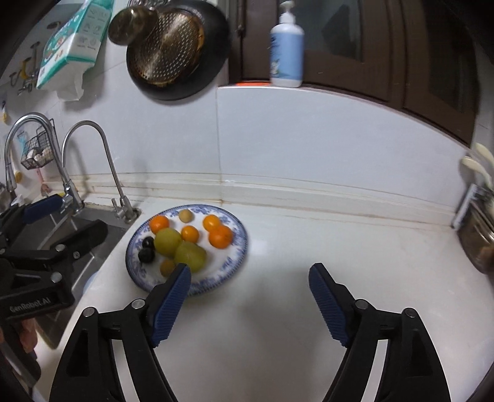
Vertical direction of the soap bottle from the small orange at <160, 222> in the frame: up
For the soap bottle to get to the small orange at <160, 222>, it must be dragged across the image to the left.
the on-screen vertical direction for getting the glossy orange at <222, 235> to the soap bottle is up
